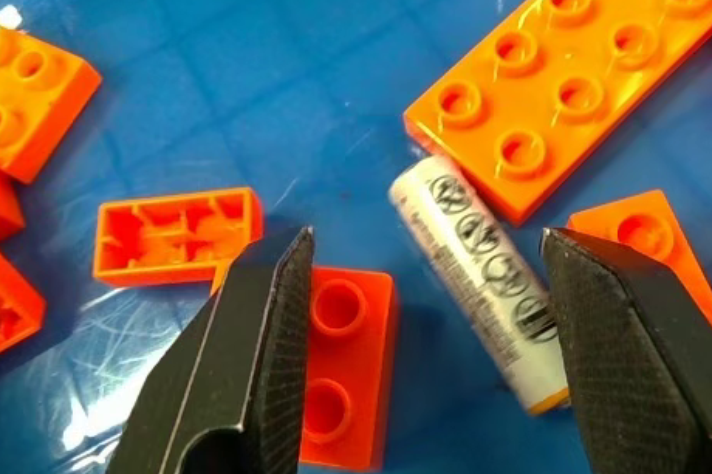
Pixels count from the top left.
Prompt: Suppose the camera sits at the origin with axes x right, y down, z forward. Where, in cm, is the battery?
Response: (2.8, 1.6, 10.6)

